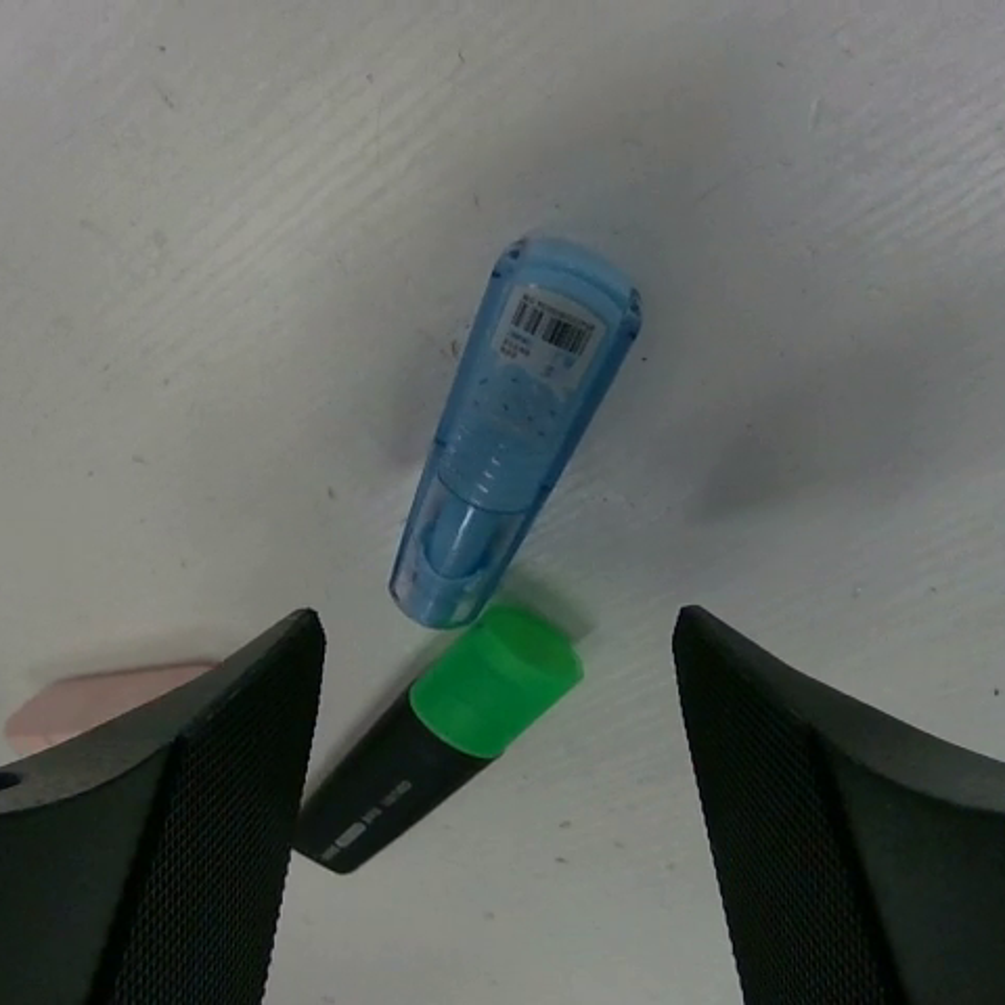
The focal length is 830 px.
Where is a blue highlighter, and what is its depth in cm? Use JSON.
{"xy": [555, 329], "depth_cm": 13.7}
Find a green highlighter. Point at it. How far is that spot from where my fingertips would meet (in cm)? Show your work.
Where the fingertips would meet: at (500, 614), depth ≈ 14.9 cm
Green highlighter: at (514, 664), depth ≈ 17.3 cm
Forward = object depth − fingertip depth = 17.3 − 14.9 = 2.4 cm
Right of the fingertips ≈ 0.3 cm
Down from the fingertips ≈ 1.3 cm
Straight-line distance = √(forward² + right² + down²) = √(2.4² + 0.3² + 1.3²) = 2.7 cm
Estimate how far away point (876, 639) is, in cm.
17.6
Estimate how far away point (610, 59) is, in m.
0.128
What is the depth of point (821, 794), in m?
0.083
